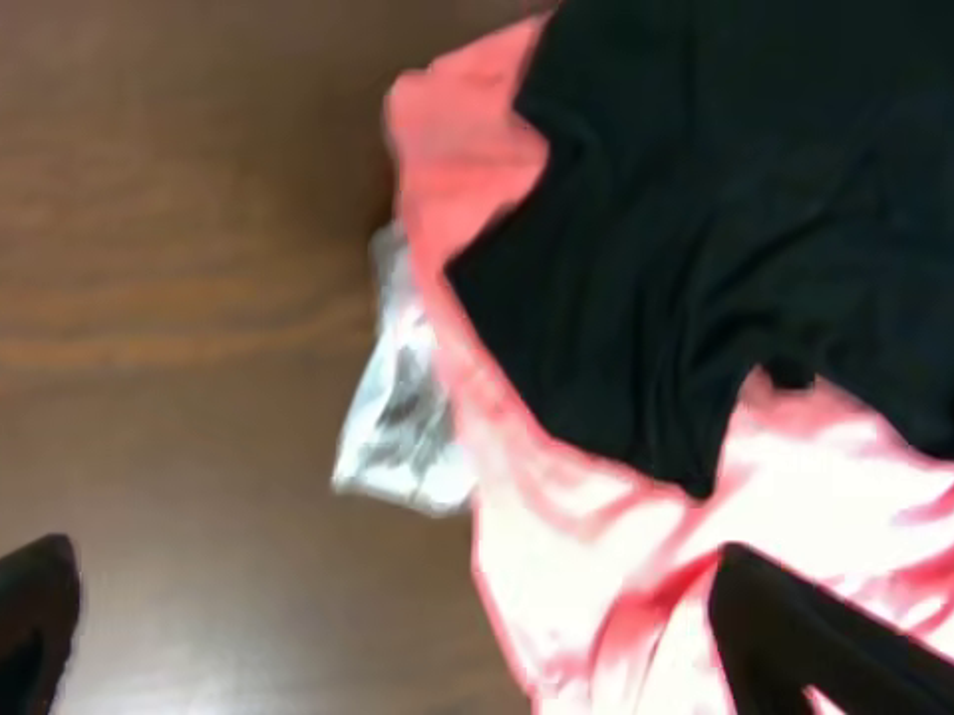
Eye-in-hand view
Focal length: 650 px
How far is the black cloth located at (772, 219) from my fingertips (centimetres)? 30.9 centimetres
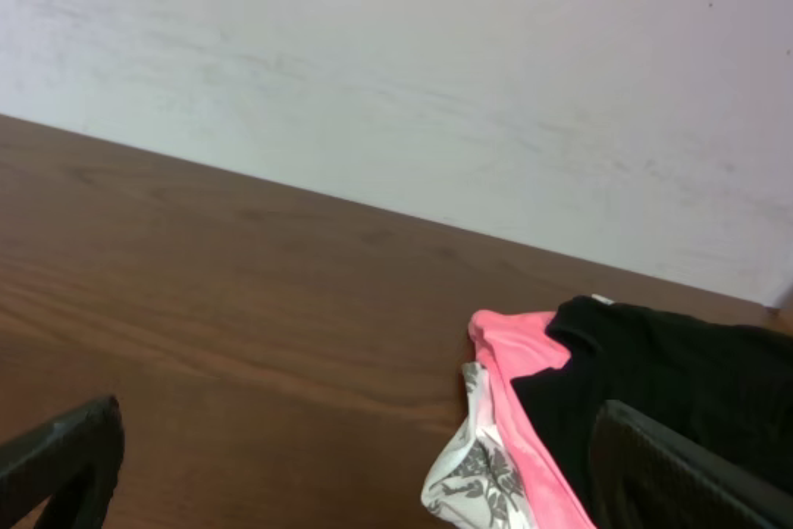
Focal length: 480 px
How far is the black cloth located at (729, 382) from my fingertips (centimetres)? 39.6 centimetres
